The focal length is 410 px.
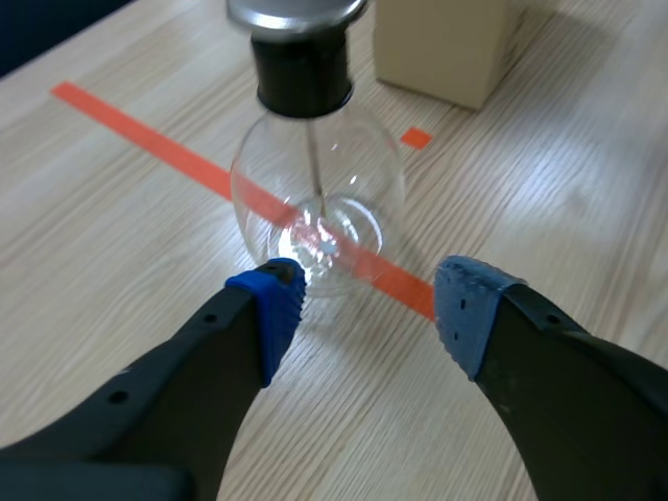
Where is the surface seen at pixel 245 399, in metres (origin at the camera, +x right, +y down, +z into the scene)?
(-0.025, 0.039, 0.113)

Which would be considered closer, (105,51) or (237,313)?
(237,313)

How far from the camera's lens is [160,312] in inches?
9.67

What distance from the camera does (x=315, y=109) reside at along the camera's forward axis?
0.158m

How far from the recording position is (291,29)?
0.127 m

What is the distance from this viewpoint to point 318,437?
0.203 meters

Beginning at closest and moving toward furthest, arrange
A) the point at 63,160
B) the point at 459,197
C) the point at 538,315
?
1. the point at 538,315
2. the point at 459,197
3. the point at 63,160

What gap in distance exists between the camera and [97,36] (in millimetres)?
418

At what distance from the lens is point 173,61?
1.256 feet

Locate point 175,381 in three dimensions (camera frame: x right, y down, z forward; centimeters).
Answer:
(-3.1, 2.3, 7.8)

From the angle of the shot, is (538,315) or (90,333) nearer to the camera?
(538,315)

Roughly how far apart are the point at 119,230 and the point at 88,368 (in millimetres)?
97

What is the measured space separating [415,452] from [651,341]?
14.0 cm

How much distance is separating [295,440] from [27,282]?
204mm

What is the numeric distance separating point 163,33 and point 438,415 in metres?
0.434

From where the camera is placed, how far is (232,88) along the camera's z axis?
353mm

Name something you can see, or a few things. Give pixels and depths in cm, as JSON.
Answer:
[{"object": "flask", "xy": [314, 199], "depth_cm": 18.4}]

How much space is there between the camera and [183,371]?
81 millimetres
